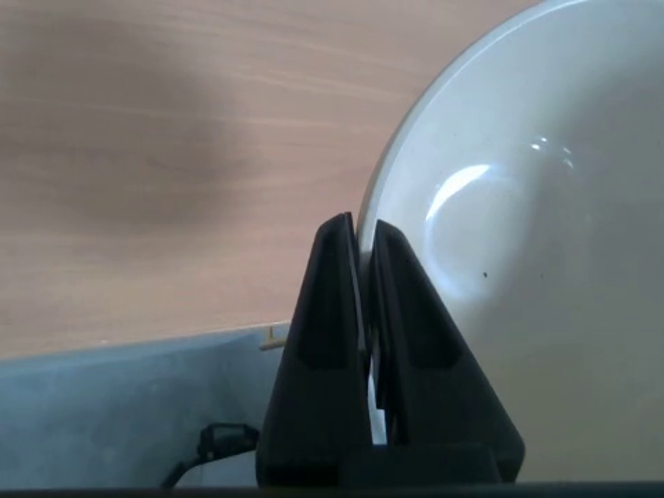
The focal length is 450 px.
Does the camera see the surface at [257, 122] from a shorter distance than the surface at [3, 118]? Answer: No.
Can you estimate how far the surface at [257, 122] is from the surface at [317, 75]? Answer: 6.0 cm.
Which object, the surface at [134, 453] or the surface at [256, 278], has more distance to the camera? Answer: The surface at [134, 453].
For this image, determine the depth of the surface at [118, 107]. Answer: 24.3 cm.
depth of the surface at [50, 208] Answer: 21.9 cm.
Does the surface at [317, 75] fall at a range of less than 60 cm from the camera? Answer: Yes.
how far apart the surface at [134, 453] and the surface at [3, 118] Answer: 84.9 cm.
